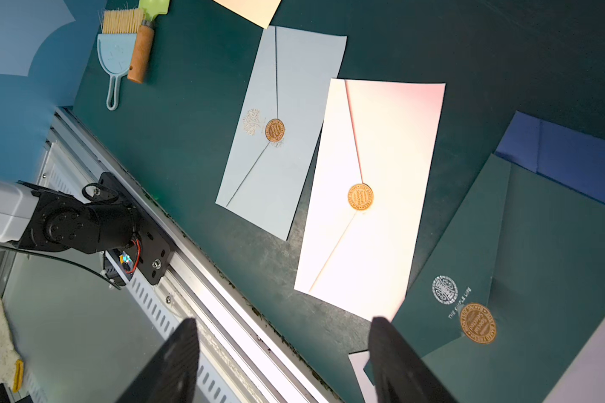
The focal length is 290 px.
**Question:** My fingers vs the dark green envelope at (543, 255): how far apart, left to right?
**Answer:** Right: 0.206 m

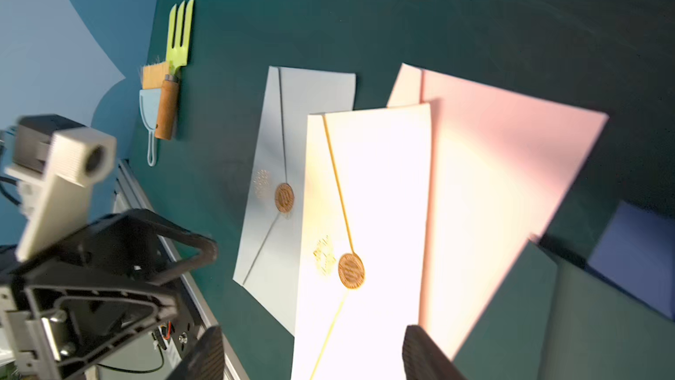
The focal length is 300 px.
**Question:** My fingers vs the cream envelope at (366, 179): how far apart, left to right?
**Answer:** Right: 0.043 m

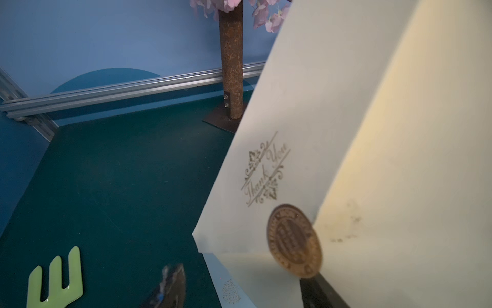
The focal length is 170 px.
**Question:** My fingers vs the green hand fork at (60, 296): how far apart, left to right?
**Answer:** Left: 0.273 m

